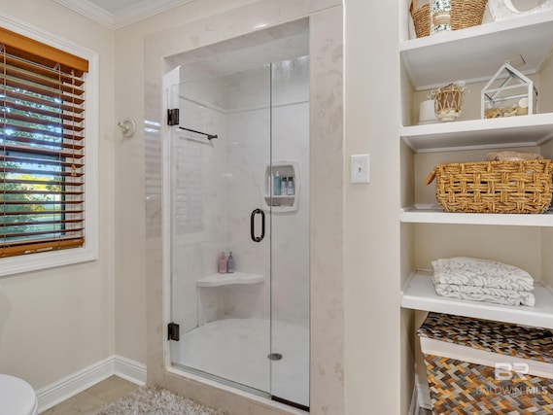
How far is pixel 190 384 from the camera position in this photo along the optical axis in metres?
1.99

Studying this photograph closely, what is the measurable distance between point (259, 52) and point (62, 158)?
4.80ft

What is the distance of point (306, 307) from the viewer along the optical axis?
5.97 ft

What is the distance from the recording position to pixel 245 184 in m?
2.12

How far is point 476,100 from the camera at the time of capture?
172 centimetres

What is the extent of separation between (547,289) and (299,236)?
112 cm

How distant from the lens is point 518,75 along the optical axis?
1325mm

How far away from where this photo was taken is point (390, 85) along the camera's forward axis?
146 centimetres

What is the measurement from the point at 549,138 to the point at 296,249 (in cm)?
125

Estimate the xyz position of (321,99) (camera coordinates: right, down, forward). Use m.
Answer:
(0.21, -0.50, 1.60)

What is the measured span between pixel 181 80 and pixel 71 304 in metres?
1.57

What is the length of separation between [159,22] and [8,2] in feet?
2.57

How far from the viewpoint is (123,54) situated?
229 centimetres

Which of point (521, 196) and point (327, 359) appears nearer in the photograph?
point (521, 196)

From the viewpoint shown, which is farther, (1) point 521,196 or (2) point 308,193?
(2) point 308,193

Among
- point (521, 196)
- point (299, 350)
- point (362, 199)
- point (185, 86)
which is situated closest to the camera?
point (521, 196)

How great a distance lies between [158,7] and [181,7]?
6.8 inches

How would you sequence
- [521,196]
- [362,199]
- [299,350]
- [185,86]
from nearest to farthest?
[521,196] → [362,199] → [299,350] → [185,86]

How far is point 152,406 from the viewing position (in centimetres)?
190

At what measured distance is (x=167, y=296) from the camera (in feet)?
7.02

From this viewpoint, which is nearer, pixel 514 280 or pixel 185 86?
pixel 514 280

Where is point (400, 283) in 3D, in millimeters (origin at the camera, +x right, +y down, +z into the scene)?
(523, 319, 1461)

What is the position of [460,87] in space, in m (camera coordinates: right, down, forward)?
(0.73, -0.48, 1.39)
